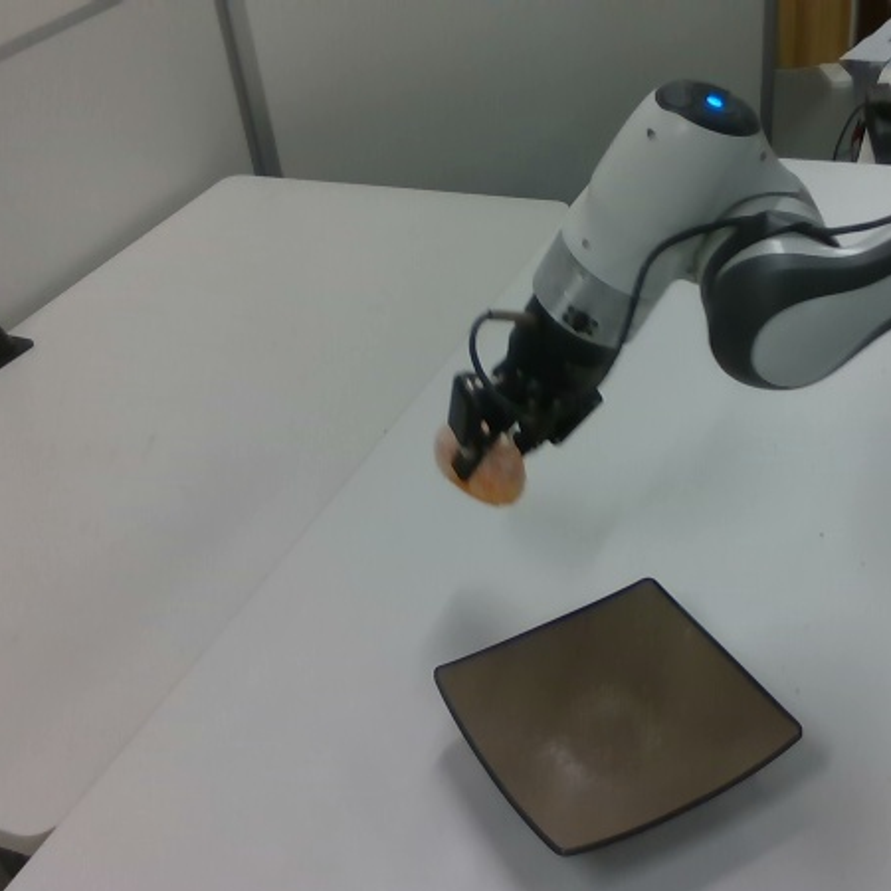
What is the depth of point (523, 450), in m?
0.98
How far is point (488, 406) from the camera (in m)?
0.94
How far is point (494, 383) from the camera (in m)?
0.91
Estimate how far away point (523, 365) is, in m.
0.89
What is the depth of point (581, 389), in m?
0.90
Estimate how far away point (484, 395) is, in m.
0.91
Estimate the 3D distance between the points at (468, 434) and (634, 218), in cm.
22.4
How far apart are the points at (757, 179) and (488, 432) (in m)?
0.28
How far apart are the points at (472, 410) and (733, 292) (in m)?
0.23
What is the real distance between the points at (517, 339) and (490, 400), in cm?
7.2
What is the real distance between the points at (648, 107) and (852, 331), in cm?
19.5
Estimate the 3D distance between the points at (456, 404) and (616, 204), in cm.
20.8
